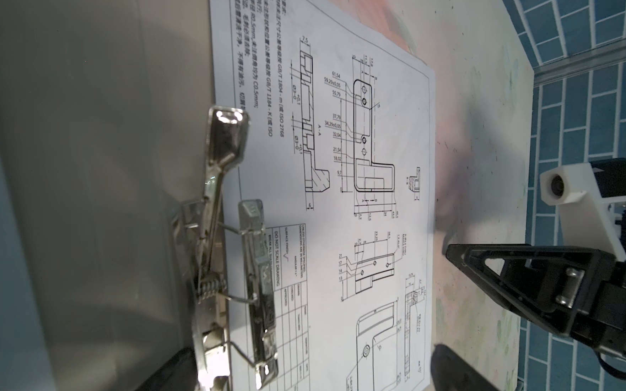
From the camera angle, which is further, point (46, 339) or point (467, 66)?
point (467, 66)

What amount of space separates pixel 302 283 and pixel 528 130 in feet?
2.264

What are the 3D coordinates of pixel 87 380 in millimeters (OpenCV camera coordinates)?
(-78, 59, 77)

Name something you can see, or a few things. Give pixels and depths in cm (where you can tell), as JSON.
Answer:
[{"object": "metal clip", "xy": [257, 266]}, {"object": "folder", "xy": [128, 151], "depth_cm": 8.7}]

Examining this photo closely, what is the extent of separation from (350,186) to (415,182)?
0.092 meters

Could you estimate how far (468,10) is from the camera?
0.310m

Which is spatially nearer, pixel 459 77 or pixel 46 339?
pixel 46 339

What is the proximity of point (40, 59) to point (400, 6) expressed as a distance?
0.230 m

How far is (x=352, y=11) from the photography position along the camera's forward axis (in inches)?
6.69

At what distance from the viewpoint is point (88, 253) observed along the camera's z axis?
7.8 cm

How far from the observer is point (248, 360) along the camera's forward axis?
4.30 inches

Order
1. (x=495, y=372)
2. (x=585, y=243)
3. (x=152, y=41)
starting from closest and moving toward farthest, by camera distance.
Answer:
(x=152, y=41)
(x=585, y=243)
(x=495, y=372)

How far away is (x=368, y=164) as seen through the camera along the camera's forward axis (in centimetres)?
17.8

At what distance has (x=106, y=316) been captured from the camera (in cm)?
8.0

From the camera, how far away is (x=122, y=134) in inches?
3.37

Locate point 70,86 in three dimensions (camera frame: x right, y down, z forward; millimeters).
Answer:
(-77, -32, 78)

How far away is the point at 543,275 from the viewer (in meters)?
0.177
